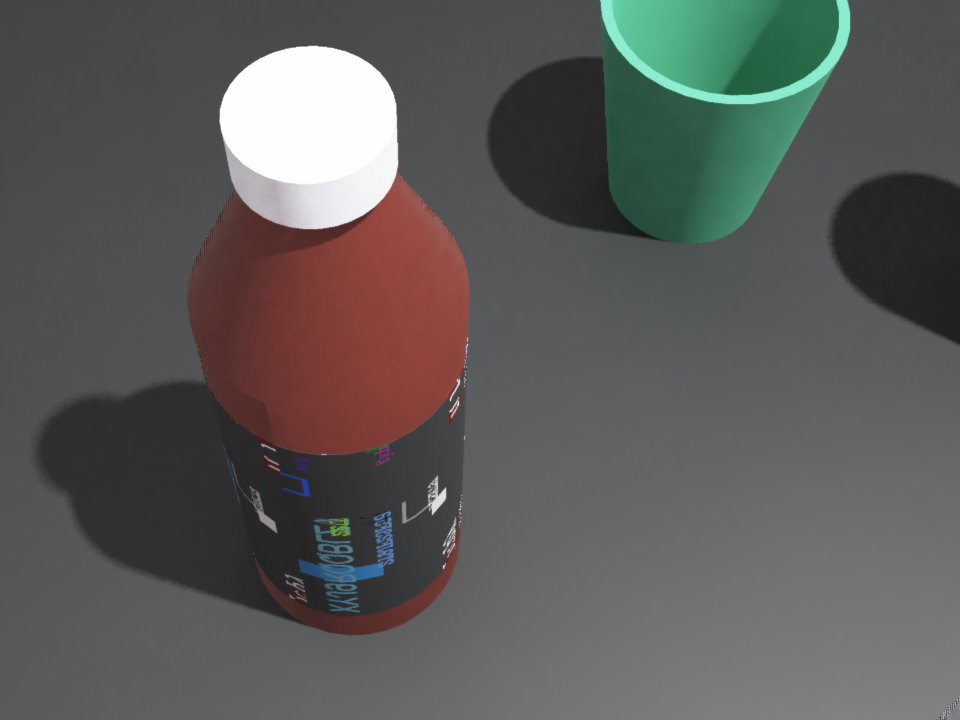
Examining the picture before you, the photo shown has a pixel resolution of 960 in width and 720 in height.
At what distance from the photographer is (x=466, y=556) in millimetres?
407

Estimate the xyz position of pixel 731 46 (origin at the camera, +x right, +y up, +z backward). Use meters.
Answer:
(0.077, 0.096, -0.452)

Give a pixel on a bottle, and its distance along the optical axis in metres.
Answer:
(334, 346), 0.275 metres

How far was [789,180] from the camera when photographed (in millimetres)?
475

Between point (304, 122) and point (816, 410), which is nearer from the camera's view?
point (304, 122)

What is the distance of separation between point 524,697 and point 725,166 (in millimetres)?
158

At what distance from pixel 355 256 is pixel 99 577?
176mm

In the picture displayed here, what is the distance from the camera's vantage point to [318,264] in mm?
264

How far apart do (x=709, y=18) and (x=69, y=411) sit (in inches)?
8.81

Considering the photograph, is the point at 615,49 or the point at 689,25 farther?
the point at 689,25

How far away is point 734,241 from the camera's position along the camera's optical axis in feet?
1.517

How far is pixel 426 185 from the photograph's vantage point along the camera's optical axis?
0.470 m

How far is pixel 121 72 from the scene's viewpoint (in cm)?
49.0

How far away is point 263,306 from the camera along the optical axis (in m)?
0.273

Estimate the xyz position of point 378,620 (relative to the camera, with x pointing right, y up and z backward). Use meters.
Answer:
(-0.027, -0.069, -0.387)

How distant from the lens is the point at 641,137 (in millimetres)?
418

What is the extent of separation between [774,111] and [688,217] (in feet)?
0.192

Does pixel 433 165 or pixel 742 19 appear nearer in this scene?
pixel 742 19
